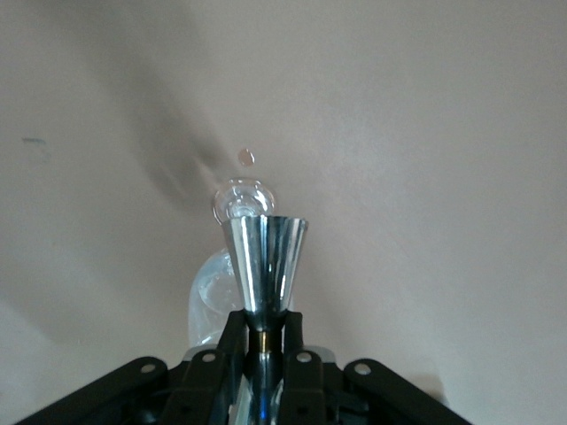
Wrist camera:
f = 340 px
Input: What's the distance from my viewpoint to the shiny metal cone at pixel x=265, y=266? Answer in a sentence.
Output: The scene depth at the shiny metal cone at pixel x=265, y=266 is 14.0 cm.
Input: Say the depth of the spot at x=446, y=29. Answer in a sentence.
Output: The distance from the camera to the spot at x=446, y=29 comes out to 30.4 cm.
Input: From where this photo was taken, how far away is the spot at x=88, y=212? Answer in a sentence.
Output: The image puts the spot at x=88, y=212 at a depth of 36.5 cm.
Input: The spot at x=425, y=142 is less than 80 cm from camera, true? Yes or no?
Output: yes
